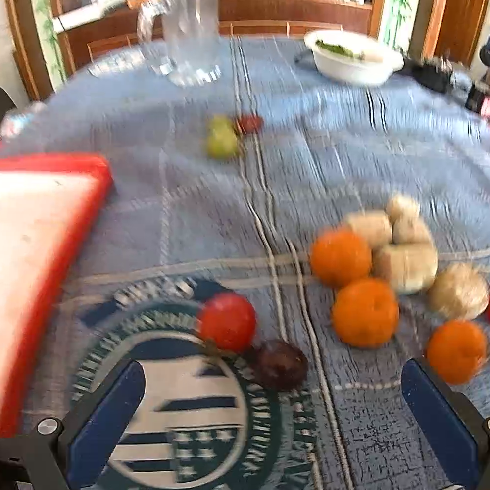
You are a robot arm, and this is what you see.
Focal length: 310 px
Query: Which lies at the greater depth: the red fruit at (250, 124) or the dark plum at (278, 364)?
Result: the red fruit
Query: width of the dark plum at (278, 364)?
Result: 26 millimetres
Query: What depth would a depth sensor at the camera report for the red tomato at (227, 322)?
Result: 143 millimetres
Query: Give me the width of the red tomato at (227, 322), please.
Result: 30 millimetres
